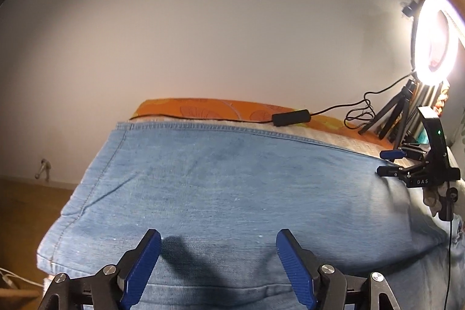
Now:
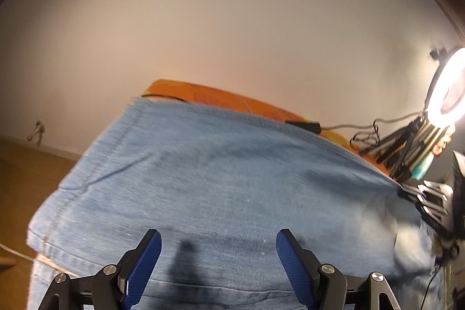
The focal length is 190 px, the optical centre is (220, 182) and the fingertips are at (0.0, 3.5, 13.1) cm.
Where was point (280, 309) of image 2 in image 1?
[283, 306]
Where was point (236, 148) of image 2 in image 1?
[218, 152]
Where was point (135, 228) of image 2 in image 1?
[129, 239]
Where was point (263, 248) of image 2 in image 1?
[256, 243]
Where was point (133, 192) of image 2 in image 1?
[125, 208]
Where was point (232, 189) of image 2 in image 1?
[218, 191]
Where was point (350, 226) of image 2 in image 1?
[356, 205]
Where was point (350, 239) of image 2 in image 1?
[357, 218]
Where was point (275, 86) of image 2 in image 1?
[257, 83]
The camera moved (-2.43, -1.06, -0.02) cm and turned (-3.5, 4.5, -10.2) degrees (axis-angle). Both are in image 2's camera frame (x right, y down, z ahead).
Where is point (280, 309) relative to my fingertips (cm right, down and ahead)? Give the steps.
Same point in image 1: (283, 306)
Lens distortion: too large to triangulate
Depth ≈ 11.2 cm
Right of the camera ≈ 4.5 cm
Down from the camera ≈ 9.4 cm
Offset = (right, down, depth) − fingertips = (4.5, 9.4, 11.2) − (0.0, 3.5, 13.1) = (4.5, 5.9, -1.9) cm
Between the fingers? no
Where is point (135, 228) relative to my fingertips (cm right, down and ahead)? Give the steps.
Same point in image 1: (129, 239)
Lens distortion: too large to triangulate
Depth ≈ 12.1 cm
Right of the camera ≈ -6.0 cm
Down from the camera ≈ 3.3 cm
Offset = (right, down, depth) − fingertips = (-6.0, 3.3, 12.1) − (0.0, 3.5, 13.1) = (-6.0, -0.2, -1.0) cm
Between the fingers? no
